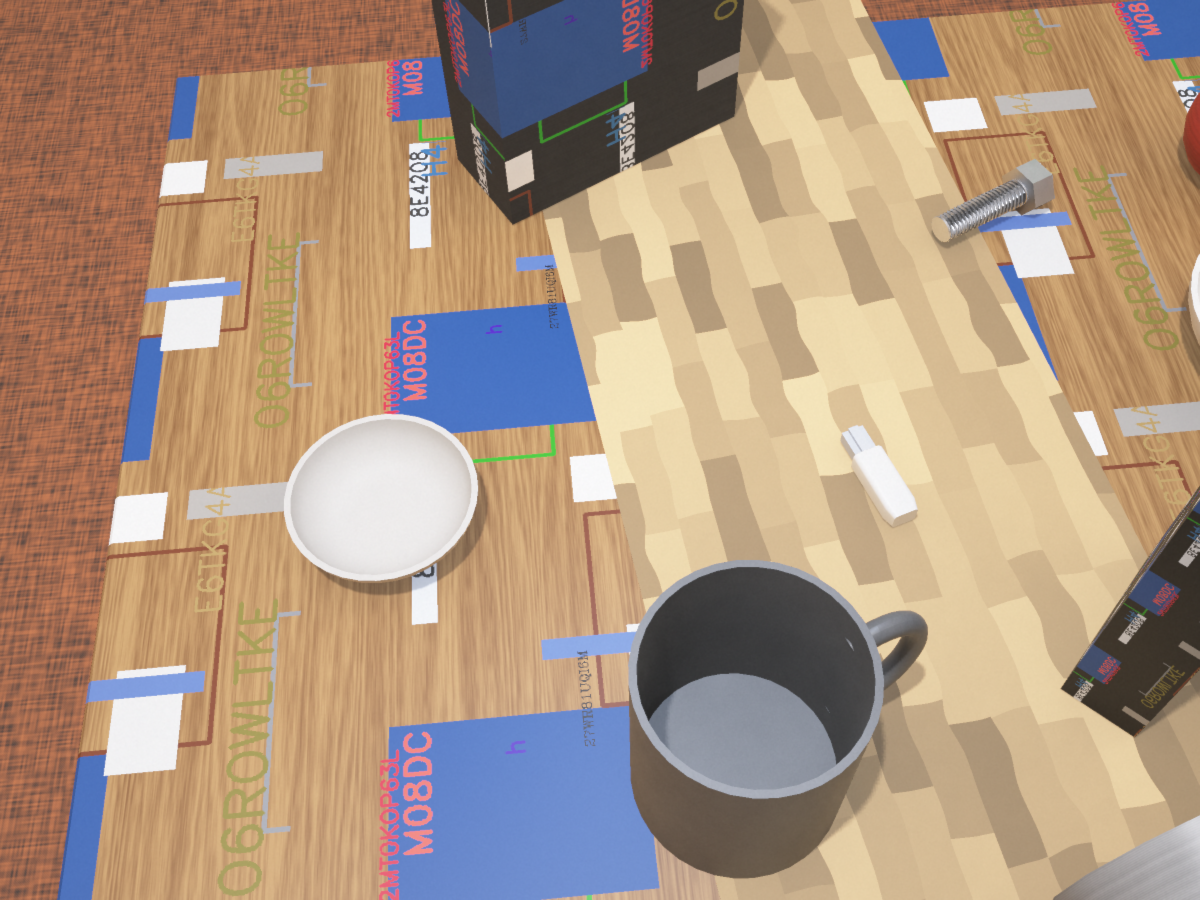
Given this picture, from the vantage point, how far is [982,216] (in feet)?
2.251

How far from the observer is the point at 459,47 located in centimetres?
64.6

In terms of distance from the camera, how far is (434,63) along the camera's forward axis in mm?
791

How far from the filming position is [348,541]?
59.9cm

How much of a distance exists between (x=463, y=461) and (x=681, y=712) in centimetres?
15.9

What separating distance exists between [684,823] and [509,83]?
1.223 ft

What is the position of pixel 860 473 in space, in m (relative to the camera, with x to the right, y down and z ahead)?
(0.127, 0.011, 0.607)

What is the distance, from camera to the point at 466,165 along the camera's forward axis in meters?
0.733

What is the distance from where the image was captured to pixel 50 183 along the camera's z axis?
1.595 metres

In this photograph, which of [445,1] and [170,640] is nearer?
[170,640]

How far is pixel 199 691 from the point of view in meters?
0.563

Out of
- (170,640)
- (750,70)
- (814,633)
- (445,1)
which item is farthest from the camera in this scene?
(750,70)

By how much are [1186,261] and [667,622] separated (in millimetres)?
398

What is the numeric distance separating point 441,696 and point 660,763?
150 millimetres

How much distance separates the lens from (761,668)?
54.7 cm

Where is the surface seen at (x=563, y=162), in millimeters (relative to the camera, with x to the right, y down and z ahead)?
(-20, -161, 698)
